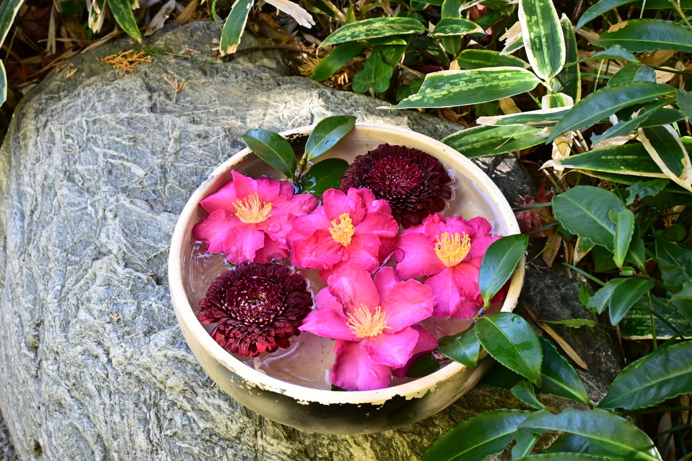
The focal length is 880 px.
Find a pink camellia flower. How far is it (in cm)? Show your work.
Location: (369, 324)
Edge pixels: (343, 388), (393, 269)
Size in the image = √((393 - 343)² + (388 - 269)²) = 129 px
True size ≈ 9.8 cm
Depth = focal length × true size / size in the image = 880 × 9.8 / 129 = 66.9 cm
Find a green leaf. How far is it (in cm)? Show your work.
Location: (470, 86)
Edge pixels: (391, 107), (536, 78)
Size in the image = √((536 - 391)² + (107 - 78)²) = 148 px
True size ≈ 13.4 cm
Depth = focal length × true size / size in the image = 880 × 13.4 / 148 = 79.7 cm
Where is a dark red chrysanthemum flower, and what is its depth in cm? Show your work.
Location: (256, 308)
Edge pixels: (200, 321), (308, 294)
Size in the image = √((308 - 200)² + (321 - 294)²) = 111 px
True size ≈ 8.6 cm
Depth = focal length × true size / size in the image = 880 × 8.6 / 111 = 68.2 cm
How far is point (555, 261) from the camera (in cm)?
84.3
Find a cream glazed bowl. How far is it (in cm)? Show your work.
Location: (323, 399)
Edge pixels: (232, 397), (484, 173)
Size in the image = √((484 - 232)² + (397 - 173)²) = 337 px
True size ≈ 25.5 cm
Depth = focal length × true size / size in the image = 880 × 25.5 / 337 = 66.6 cm
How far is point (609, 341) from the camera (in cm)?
80.2
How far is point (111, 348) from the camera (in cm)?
81.0
